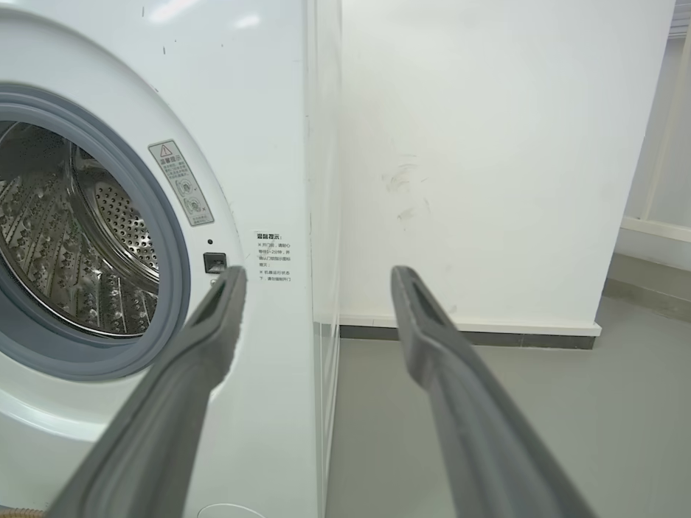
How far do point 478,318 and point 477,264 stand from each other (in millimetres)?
160

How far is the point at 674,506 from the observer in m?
0.613

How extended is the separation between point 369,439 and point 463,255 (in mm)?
500

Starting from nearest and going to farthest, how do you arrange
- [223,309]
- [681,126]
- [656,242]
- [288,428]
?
[223,309] < [288,428] < [681,126] < [656,242]

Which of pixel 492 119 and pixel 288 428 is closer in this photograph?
pixel 288 428

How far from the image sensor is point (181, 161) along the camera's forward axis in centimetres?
32.1

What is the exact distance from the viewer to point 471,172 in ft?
2.896

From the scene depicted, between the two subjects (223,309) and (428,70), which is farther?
(428,70)

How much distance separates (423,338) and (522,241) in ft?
3.078

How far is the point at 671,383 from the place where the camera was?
89.3 centimetres

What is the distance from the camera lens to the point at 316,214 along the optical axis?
35.0 centimetres

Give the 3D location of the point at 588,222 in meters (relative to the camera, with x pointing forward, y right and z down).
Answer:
(0.899, 0.571, -0.087)

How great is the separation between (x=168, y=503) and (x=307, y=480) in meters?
0.453

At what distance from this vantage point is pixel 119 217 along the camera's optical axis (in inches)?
29.44

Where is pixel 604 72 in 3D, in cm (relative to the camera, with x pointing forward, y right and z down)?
(78.0, 53.7, -38.8)

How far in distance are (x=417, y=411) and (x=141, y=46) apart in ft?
2.667

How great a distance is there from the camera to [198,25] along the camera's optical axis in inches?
10.38

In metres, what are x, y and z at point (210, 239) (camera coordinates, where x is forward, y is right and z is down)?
(0.349, -0.133, -0.020)

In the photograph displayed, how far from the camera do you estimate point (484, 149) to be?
86.1 cm

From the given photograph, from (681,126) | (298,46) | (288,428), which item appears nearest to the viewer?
(298,46)

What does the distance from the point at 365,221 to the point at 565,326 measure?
23.30 inches

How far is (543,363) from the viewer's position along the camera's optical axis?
0.966 meters

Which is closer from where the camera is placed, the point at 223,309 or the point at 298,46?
the point at 223,309
